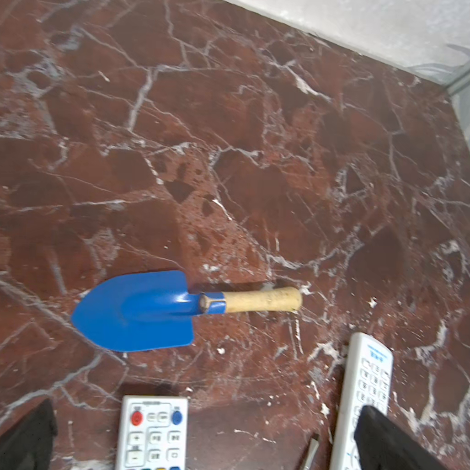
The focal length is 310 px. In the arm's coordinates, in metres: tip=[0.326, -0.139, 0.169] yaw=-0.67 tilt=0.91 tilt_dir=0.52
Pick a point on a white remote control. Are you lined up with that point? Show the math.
White remote control: at (152, 445)
Going straight down, the gripper lands at: (106, 393)
Error right in the image ~ 0.032 m
Error up in the image ~ -0.031 m
Image right, in the arm's axes = (cos(yaw), sin(yaw)) = (cos(-0.67), sin(-0.67)) = (0.784, -0.621)
Image up, in the arm's axes = (-sin(yaw), cos(yaw)) = (0.621, 0.784)
Move = error right * image right + error up * image up = 0.032 * (0.784, -0.621) + (-0.031) * (0.621, 0.784) = (0.006, -0.044) m
New position = tip + move = (0.326, -0.139) + (0.006, -0.044) = (0.332, -0.183) m
Distance to move = sqrt(0.006**2 + (-0.044)**2) = 0.044 m
Lined up (within 0.02 m)? 0.044 >= 0.02, so no
